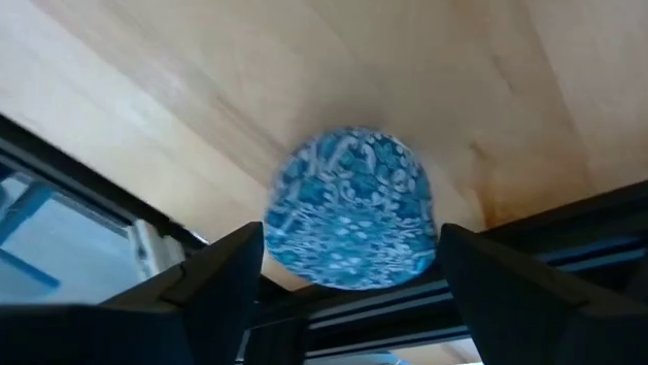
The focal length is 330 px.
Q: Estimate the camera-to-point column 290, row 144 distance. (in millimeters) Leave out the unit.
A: 135
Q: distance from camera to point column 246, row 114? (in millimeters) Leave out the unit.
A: 127
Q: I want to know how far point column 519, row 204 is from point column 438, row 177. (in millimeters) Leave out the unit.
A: 39
